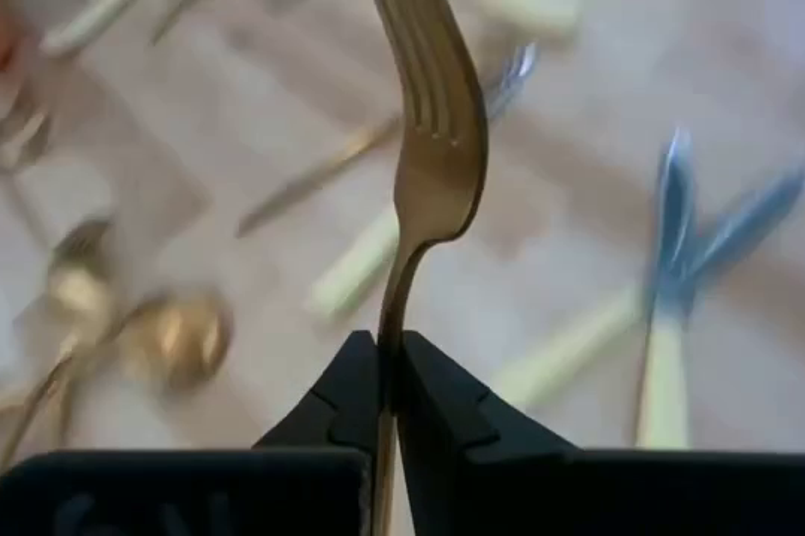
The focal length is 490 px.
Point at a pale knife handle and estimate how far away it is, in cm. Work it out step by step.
Pixel: (532, 378)
Edges: (560, 331), (583, 366)
Apparent size = √((583 - 560)² + (366 - 331)²) = 42 px
True size ≈ 1.7 cm
Depth = focal length · true size / apparent size = 490 · 1.7 / 42 = 19.8 cm
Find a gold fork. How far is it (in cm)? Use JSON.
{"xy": [442, 164], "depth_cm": 8.4}
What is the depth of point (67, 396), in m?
0.245
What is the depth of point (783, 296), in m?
0.206
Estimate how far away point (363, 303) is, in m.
0.241
